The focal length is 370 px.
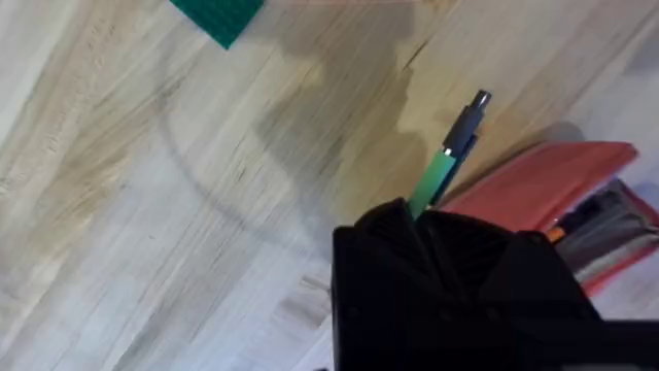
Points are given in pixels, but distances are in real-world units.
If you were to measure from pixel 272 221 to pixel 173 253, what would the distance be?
0.10 metres

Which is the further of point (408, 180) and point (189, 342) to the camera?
point (189, 342)

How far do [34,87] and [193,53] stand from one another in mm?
130

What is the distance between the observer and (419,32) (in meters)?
0.30

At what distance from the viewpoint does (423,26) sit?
299 millimetres

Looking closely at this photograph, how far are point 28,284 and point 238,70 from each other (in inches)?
10.89

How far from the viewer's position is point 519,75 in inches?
12.32

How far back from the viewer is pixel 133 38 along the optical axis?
11.55 inches

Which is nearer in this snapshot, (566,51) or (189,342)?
(566,51)

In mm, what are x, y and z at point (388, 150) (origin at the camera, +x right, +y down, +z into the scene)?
(54, -33, 325)

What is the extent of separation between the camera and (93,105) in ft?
1.00

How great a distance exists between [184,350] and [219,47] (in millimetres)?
284

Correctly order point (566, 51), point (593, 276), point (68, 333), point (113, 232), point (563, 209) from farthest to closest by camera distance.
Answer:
point (68, 333), point (113, 232), point (566, 51), point (593, 276), point (563, 209)

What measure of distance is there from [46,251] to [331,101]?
0.29 m

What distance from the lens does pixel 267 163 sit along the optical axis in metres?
0.32

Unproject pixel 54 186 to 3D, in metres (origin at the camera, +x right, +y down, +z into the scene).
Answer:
(-0.234, -0.003, 0.322)

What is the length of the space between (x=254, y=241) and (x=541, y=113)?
27.4 cm

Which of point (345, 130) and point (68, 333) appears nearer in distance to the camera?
point (345, 130)

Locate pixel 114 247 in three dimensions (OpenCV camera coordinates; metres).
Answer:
(-0.191, 0.053, 0.338)

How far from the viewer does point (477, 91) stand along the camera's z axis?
315mm

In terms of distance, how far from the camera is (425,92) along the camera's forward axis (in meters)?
0.31

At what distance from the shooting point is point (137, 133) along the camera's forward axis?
31.3cm

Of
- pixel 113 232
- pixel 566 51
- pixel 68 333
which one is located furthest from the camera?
pixel 68 333
